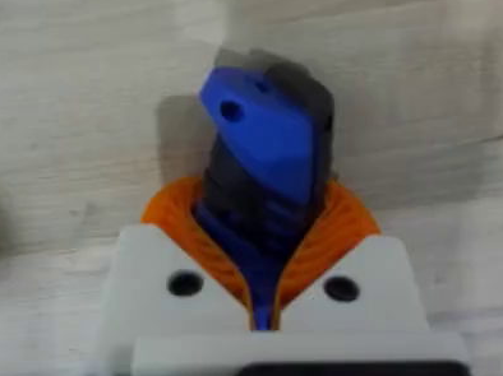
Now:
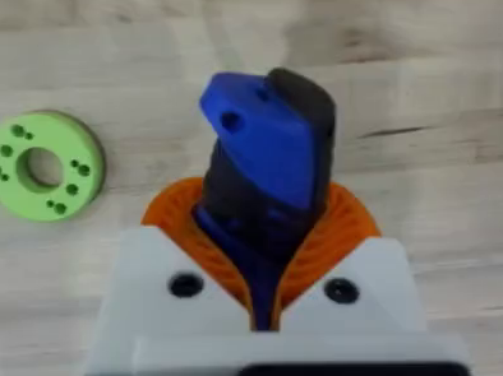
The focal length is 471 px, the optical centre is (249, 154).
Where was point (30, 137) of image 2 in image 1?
out of view
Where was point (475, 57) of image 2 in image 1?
out of view
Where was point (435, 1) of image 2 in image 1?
out of view
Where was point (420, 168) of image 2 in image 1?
out of view
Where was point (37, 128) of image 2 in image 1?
out of view
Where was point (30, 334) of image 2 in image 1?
out of view
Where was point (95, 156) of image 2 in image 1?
out of view
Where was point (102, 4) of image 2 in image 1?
out of view
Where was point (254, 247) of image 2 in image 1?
moved
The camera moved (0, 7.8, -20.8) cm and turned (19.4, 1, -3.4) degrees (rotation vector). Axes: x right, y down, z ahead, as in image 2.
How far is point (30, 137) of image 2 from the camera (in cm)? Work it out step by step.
Same point in image 1: out of view, so can't triangulate
Depth ~ 36.9 cm
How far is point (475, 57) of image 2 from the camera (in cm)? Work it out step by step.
Same point in image 1: out of view, so can't triangulate
Depth ~ 37.5 cm
